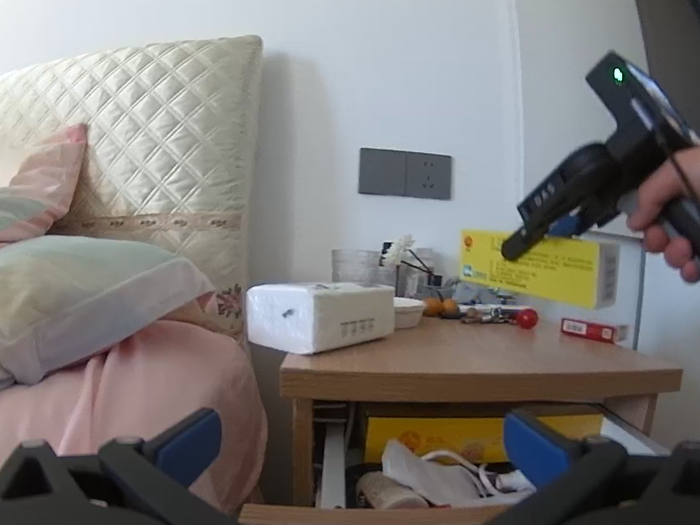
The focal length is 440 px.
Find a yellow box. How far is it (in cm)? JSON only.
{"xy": [572, 271], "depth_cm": 31.7}
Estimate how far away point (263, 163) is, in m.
0.755
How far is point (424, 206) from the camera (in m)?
0.797
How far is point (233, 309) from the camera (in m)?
0.667
